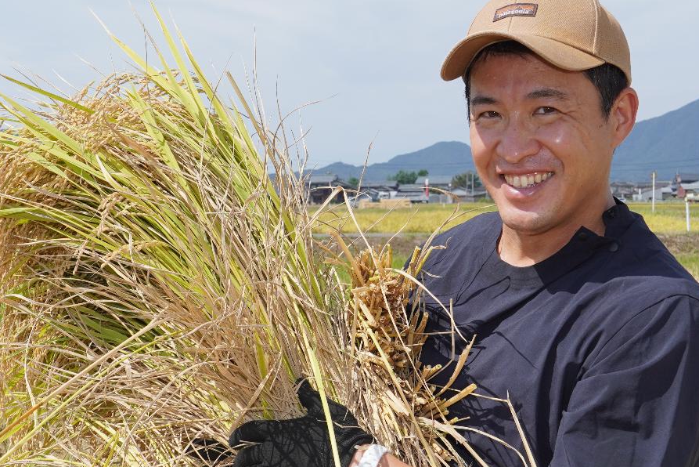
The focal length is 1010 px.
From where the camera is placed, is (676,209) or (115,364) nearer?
(115,364)

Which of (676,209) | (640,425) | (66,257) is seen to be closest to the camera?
(640,425)

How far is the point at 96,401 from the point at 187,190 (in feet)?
1.15

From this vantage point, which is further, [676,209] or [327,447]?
[676,209]

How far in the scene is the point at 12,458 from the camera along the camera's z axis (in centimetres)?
149

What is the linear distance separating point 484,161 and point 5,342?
31.8 inches

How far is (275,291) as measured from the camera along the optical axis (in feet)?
4.75

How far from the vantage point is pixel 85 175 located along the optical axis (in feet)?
5.23

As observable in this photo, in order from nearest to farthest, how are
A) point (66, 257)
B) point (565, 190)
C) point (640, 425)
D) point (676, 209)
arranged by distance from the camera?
1. point (640, 425)
2. point (565, 190)
3. point (66, 257)
4. point (676, 209)

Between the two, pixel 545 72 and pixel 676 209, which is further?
pixel 676 209

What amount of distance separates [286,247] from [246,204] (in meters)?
0.09

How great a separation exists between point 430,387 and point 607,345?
31cm

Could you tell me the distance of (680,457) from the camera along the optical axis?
117 centimetres

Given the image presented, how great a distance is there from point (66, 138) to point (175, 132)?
167 millimetres

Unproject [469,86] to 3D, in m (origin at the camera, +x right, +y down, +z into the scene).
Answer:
(0.18, -0.22, 1.52)

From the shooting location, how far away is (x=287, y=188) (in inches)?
63.1

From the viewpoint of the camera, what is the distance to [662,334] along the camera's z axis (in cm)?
119

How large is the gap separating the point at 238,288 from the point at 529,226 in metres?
0.42

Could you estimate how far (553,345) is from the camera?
4.33 feet

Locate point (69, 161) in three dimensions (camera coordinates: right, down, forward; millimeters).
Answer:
(-430, -110, 1567)

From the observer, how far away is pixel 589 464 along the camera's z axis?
116 centimetres

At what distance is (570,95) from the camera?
1398 mm

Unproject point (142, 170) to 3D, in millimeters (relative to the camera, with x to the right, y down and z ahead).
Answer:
(-324, -97, 1596)
